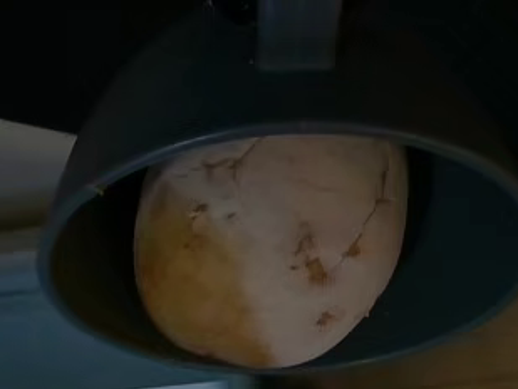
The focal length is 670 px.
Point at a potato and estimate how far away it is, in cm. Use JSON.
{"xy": [270, 237], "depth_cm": 11.2}
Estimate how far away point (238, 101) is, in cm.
8.6
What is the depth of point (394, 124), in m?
0.082
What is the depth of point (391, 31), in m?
0.104
